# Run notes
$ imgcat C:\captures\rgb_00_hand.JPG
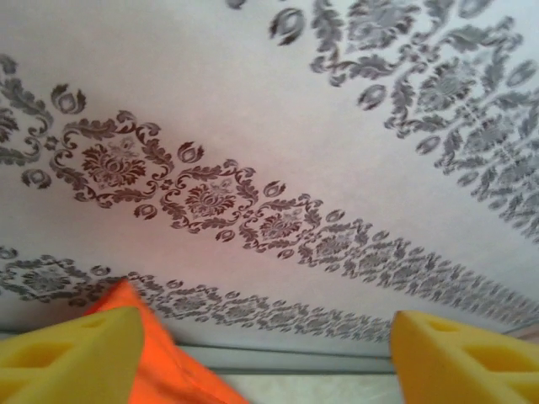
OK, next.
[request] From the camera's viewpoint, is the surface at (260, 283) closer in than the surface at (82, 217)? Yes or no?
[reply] no
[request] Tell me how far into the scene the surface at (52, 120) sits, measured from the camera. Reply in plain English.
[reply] About 5.8 inches from the camera.
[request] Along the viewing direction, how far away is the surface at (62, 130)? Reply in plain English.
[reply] Roughly 6.0 inches.
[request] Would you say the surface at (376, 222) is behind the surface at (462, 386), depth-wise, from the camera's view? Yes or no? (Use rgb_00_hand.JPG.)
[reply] yes
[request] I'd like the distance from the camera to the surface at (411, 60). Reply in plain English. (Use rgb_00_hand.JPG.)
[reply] It's about 6.1 inches away.
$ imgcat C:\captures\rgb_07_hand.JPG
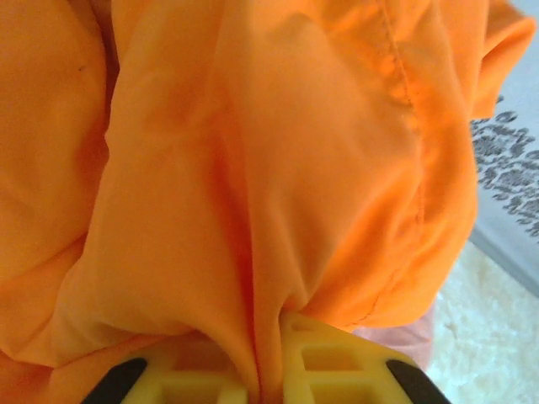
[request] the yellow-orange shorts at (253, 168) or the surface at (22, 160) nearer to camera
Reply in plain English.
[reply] The yellow-orange shorts at (253, 168), I think.
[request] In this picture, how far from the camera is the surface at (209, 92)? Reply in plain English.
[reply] Depth: 3.0 inches.
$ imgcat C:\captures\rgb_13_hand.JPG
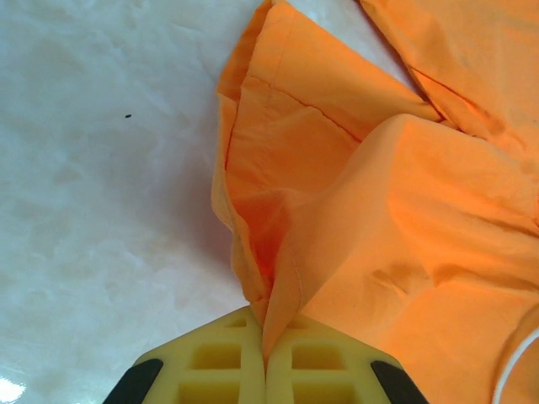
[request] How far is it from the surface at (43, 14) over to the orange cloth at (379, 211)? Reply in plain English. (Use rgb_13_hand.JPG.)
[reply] They're about 9.8 inches apart.
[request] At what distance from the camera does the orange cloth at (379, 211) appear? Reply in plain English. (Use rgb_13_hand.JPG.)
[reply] Looks like 9.3 inches.
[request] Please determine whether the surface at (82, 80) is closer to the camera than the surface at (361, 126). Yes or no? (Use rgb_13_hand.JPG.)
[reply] yes
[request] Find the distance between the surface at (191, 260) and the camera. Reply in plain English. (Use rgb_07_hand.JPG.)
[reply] That's 2.8 inches.
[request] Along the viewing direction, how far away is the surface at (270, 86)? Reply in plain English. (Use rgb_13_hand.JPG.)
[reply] Around 9.7 inches.
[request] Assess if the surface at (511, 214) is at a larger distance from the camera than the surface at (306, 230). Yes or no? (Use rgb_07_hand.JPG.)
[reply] yes
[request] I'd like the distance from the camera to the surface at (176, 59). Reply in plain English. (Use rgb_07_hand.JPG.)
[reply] Looks like 3.1 inches.
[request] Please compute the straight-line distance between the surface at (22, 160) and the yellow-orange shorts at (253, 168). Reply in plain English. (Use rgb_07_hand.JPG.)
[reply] My estimate is 3.1 inches.
